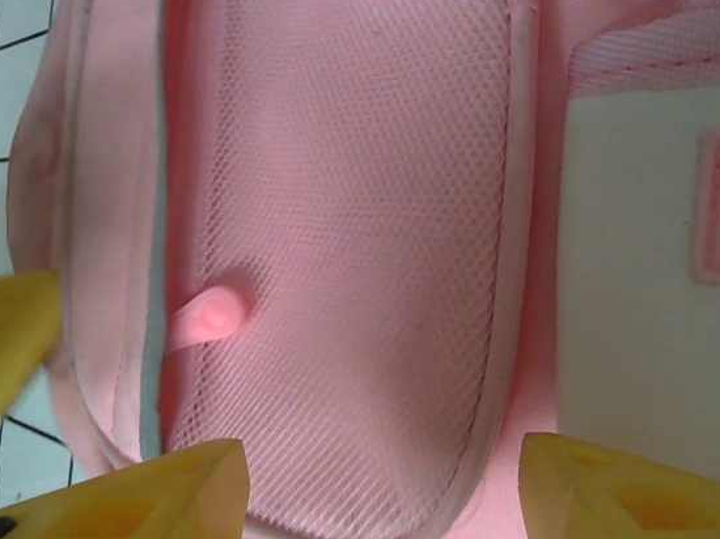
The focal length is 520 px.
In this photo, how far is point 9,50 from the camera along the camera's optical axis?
44.2cm

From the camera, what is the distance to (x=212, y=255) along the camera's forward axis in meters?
0.146

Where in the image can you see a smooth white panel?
(632, 283)

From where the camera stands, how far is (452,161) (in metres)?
0.109

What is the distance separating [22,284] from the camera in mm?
182

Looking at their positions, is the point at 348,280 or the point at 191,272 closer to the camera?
the point at 348,280

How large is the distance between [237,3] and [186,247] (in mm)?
72

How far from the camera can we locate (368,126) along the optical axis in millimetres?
121

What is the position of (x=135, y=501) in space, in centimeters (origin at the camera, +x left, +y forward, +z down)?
(3.0, 6.9, 3.1)

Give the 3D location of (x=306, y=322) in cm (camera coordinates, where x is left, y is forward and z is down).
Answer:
(1.3, 12.6, 1.3)

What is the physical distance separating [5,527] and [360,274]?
7.8 cm

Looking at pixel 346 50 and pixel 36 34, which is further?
pixel 36 34

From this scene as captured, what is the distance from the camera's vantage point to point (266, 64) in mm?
142

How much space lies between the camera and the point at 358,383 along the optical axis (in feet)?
0.384

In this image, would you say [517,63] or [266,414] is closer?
[517,63]

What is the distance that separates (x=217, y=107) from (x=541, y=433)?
12.2cm

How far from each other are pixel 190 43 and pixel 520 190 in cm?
11.3

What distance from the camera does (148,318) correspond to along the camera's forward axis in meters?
0.148
